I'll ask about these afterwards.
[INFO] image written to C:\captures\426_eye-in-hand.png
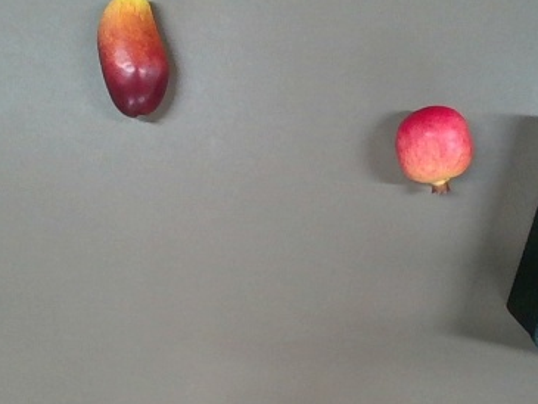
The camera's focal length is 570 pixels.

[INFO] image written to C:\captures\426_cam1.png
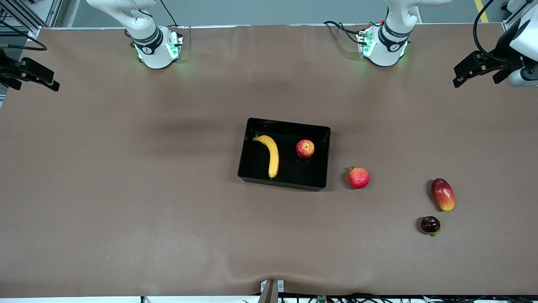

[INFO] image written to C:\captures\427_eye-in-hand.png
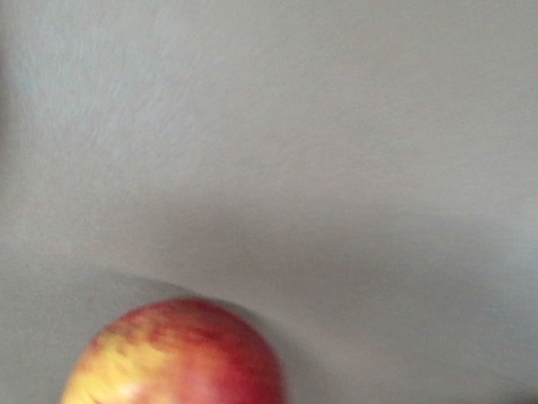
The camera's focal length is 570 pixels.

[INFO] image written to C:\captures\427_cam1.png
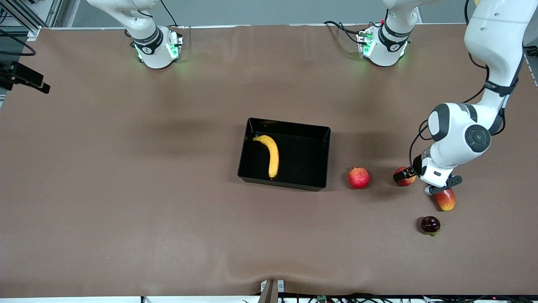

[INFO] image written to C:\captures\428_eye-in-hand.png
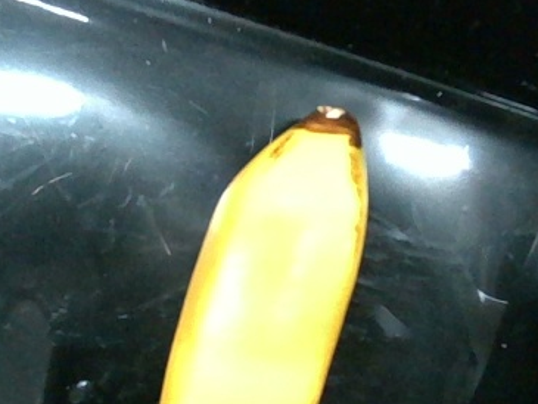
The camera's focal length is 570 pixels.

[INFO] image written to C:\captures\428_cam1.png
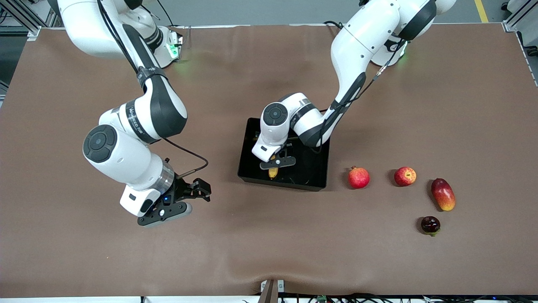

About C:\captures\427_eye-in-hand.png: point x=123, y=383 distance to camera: 14.8 centimeters
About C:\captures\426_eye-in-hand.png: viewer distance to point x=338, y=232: 64.0 centimeters
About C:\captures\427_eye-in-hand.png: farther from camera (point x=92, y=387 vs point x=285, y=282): point x=285, y=282
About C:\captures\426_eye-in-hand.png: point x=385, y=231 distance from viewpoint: 63.8 centimeters
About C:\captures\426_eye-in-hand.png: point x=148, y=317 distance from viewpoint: 65.9 centimeters
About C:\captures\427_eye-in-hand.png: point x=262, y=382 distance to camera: 15.7 centimeters
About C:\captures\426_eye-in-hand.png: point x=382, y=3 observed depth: 61.9 centimeters
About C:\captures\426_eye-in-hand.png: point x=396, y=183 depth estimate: 63.4 centimeters
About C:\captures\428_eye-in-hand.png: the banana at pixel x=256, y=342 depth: 11.5 centimeters
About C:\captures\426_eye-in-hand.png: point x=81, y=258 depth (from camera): 65.7 centimeters
